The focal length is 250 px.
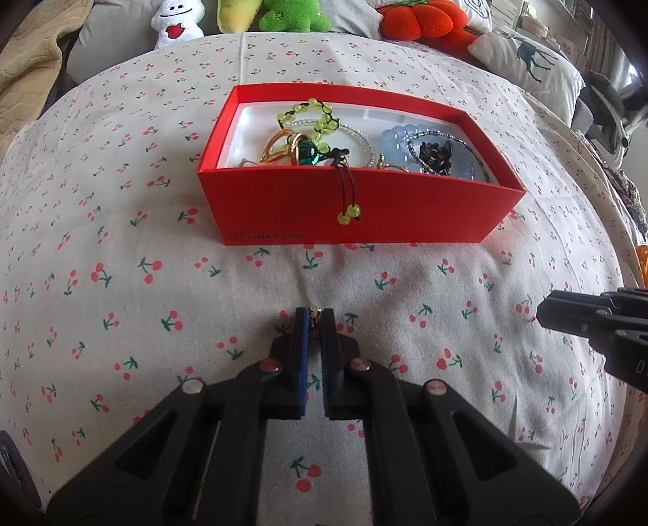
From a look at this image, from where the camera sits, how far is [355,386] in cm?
7.1

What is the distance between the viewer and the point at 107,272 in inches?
4.24

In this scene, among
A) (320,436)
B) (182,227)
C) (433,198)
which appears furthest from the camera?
(182,227)

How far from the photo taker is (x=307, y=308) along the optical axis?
0.381 ft

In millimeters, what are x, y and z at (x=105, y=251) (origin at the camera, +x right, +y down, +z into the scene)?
(-127, -2, 113)

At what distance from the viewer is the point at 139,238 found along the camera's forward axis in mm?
122

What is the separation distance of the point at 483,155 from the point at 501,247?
6.8 centimetres

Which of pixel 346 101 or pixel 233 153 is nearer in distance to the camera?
pixel 233 153

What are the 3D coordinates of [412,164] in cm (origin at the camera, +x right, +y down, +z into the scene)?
(5.4, -5.0, 12.3)

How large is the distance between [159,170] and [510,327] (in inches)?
10.38

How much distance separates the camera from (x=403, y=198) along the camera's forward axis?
0.363 ft

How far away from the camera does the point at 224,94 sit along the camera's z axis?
8.73 inches

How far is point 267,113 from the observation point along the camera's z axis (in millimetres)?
141

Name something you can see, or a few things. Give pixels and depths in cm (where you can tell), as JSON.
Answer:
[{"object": "rectangular red cardboard box", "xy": [356, 211], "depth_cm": 10.5}, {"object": "yellow-green bead string", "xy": [319, 117]}, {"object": "cherry-print cotton bedsheet", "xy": [121, 283], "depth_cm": 10.6}]

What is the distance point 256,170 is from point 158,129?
17.1 cm

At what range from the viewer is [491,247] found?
0.146 metres

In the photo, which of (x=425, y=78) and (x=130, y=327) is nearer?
(x=130, y=327)

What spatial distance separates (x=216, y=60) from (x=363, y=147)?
27.9cm
